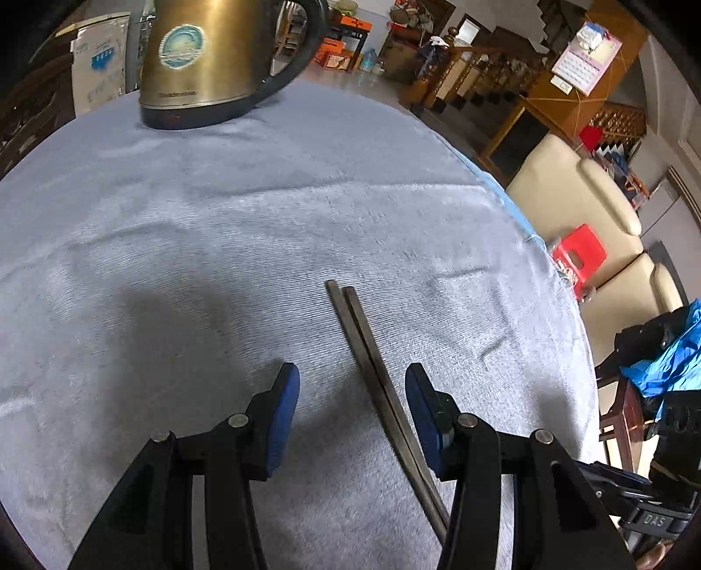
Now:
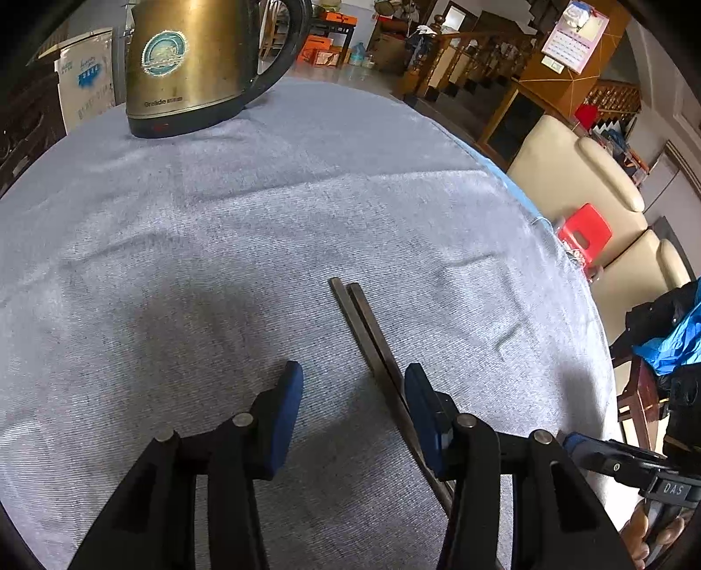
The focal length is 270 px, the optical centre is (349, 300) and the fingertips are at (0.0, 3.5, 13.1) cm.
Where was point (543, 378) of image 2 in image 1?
[525, 390]
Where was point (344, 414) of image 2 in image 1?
[332, 409]
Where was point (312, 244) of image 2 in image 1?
[311, 247]
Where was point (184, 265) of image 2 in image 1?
[188, 257]
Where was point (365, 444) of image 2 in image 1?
[351, 439]
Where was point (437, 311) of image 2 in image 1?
[426, 319]
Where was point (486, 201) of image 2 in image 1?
[483, 217]
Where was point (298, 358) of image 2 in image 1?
[293, 354]
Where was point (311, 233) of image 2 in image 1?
[311, 236]
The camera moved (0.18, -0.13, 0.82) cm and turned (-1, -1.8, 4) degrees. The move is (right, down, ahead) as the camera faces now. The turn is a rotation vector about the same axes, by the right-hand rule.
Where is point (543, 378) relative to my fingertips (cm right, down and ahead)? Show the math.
In image 1: (525, 390)
Lens distortion: too large to triangulate
Depth by eye ≈ 16.8 cm
Right of the camera ≈ 15.4 cm
Down from the camera ≈ 6.2 cm
Offset = (right, down, depth) − fingertips = (15.4, 6.2, 16.8) − (0.0, 3.5, 13.1) = (15.4, 2.7, 3.7) cm
Between the fingers? no
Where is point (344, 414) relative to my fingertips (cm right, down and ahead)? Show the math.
In image 1: (332, 409)
Lens distortion: small
Corrected for the turn = (332, 409) rotated by (1, 1.8, -4) degrees = (348, 404)
Shift in y = 404 − 414 = -10 px
Pixels from centre = 404 − 300 = 104 px
Depth = (focal length × move down − pixels from centre × move ahead) ÷ shift = (270 × (-0.13) − 104 × 0.82) ÷ (-10) = (-35.1 − 85.28) ÷ (-10) = -120.38 ÷ (-10) = 12.0 cm
Right of the camera ≈ -0.3 cm
Down from the camera ≈ 5.4 cm
Offset = (right, down, depth) − fingertips = (-0.3, 5.4, 12.0) − (0.0, 3.5, 13.1) = (-0.3, 1.9, -1.1) cm
Between the fingers? maybe
